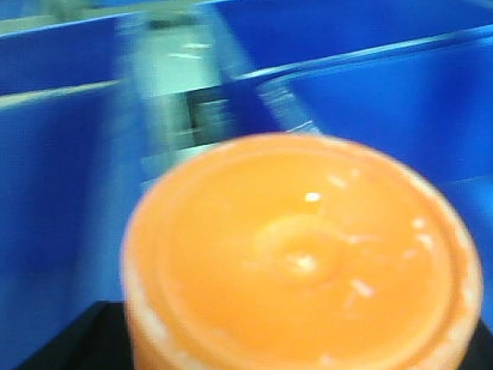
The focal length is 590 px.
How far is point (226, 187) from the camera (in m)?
0.098
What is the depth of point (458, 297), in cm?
8.4
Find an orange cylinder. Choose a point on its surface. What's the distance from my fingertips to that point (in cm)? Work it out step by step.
Where the fingertips would meet: pixel (270, 315), depth ≈ 12.0 cm
Orange cylinder: pixel (300, 268), depth ≈ 8.6 cm
Ahead = object depth - fingertip depth = 8.6 - 12.0 = -3.4 cm
Right of the fingertips ≈ 0.4 cm
Down from the fingertips ≈ -1.5 cm
Straight-line distance = sqrt(ahead^2 + right^2 + down^2) = sqrt((-3.4)^2 + 0.4^2 + (-1.5)^2) = 3.7 cm
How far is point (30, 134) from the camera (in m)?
0.542
